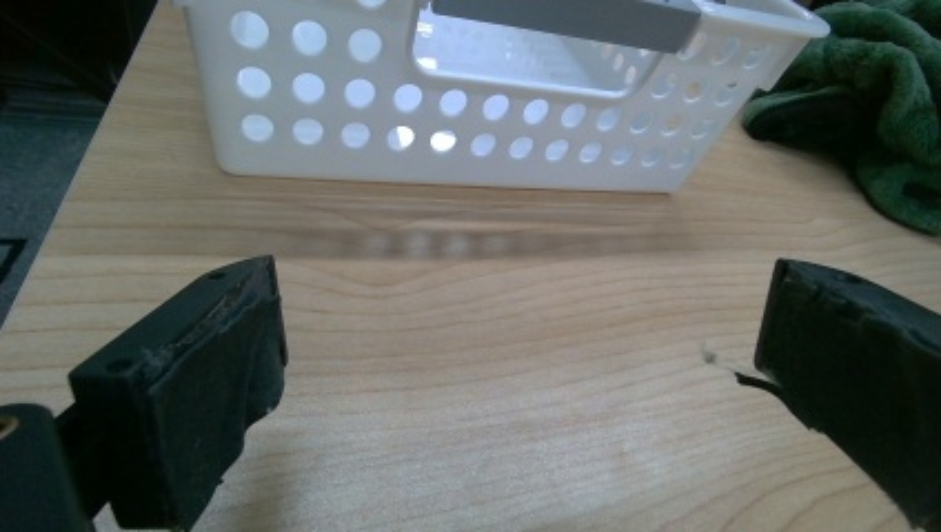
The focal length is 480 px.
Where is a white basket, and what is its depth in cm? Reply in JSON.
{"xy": [365, 89], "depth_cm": 14.8}
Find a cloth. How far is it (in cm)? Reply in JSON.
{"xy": [851, 105], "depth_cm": 28.1}
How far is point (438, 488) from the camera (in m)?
0.112
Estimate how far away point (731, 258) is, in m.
0.203
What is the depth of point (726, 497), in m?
0.128
